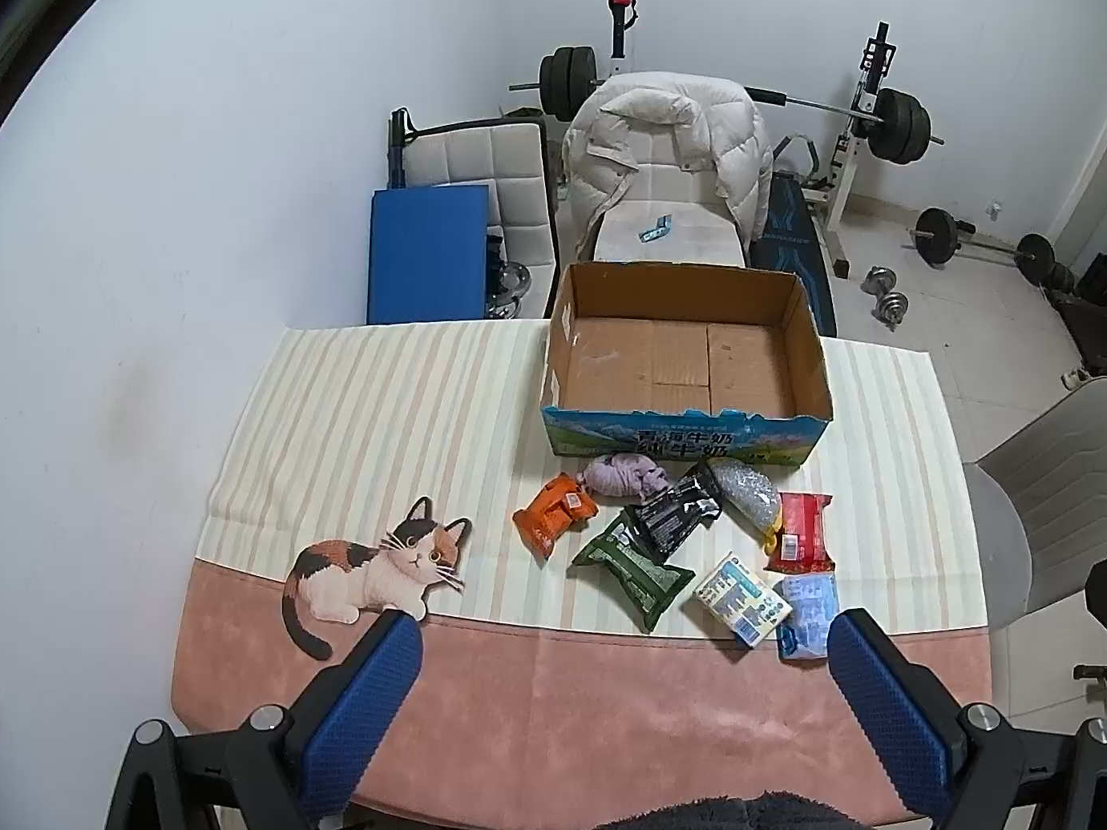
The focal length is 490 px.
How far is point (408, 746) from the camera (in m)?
0.46
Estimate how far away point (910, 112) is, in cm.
118.9
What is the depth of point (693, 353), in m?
0.69
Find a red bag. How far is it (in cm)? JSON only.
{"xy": [801, 540], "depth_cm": 54.0}
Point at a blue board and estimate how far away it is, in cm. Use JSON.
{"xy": [426, 272], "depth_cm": 100.8}
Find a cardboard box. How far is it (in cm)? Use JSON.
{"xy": [667, 359], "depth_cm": 68.2}
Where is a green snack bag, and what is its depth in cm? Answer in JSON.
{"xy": [649, 583], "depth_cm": 51.2}
